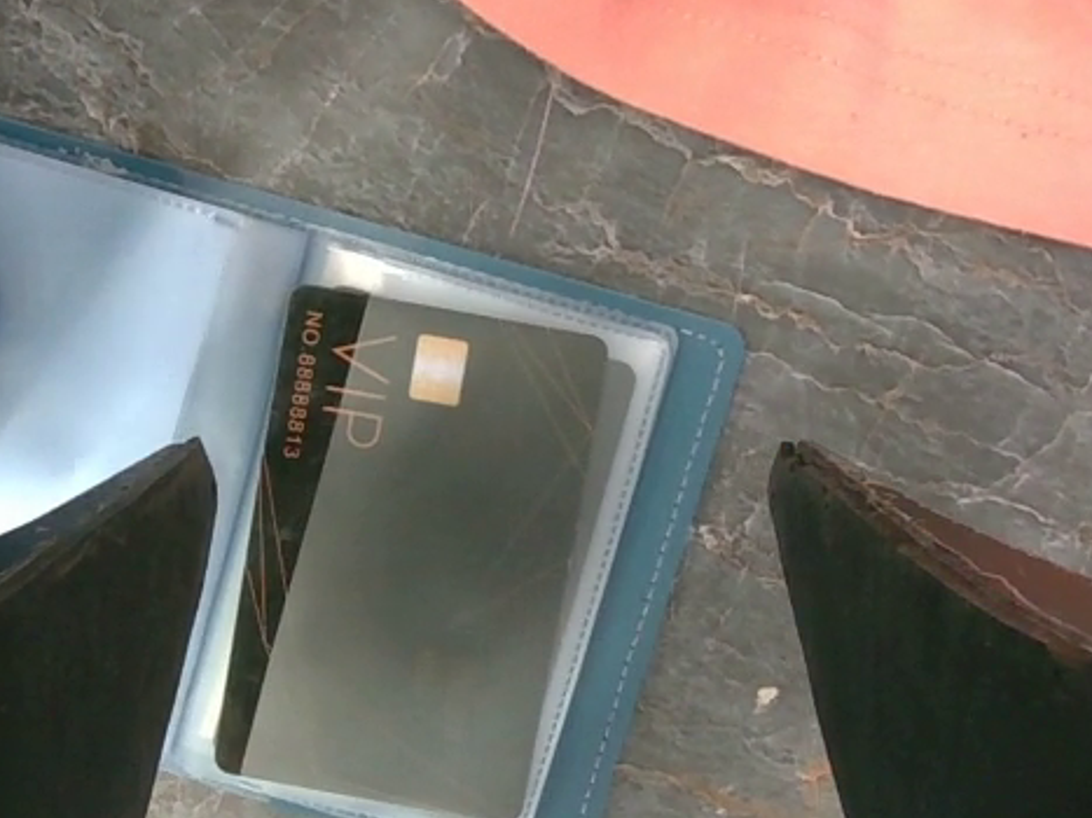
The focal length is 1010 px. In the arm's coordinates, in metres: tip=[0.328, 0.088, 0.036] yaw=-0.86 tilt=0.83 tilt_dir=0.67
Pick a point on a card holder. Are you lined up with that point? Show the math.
Card holder: pixel (192, 309)
Spot straight below the gripper: (484, 434)
Error right in the picture ~ -0.048 m
Error up in the picture ~ 0.022 m
Picture right, in the arm's axes = (cos(yaw), sin(yaw)) = (cos(-0.86), sin(-0.86)) = (0.652, -0.758)
Picture up, in the arm's axes = (-sin(yaw), cos(yaw)) = (0.758, 0.652)
Move = error right * picture right + error up * picture up = -0.048 * (0.652, -0.758) + 0.022 * (0.758, 0.652) = (-0.015, 0.051) m
Target = tip + move = (0.328, 0.088) + (-0.015, 0.051) = (0.313, 0.139) m
Distance to move = sqrt((-0.015)**2 + 0.051**2) = 0.053 m
Lined up (within 0.02 m)? 0.053 >= 0.02, so no
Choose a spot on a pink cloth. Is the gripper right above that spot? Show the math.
Pink cloth: pixel (1072, 8)
Spot straight below the gripper: (484, 434)
Error right in the picture ~ 0.100 m
Error up in the picture ~ 0.073 m
Picture right, in the arm's axes = (cos(yaw), sin(yaw)) = (cos(-0.86), sin(-0.86)) = (0.652, -0.758)
Picture up, in the arm's axes = (-sin(yaw), cos(yaw)) = (0.758, 0.652)
Move = error right * picture right + error up * picture up = 0.100 * (0.652, -0.758) + 0.073 * (0.758, 0.652) = (0.121, -0.028) m
Target = tip + move = (0.328, 0.088) + (0.121, -0.028) = (0.449, 0.060) m
Distance to move = sqrt(0.121**2 + (-0.028)**2) = 0.124 m
Lined up (within 0.02 m)? 0.124 >= 0.02, so no
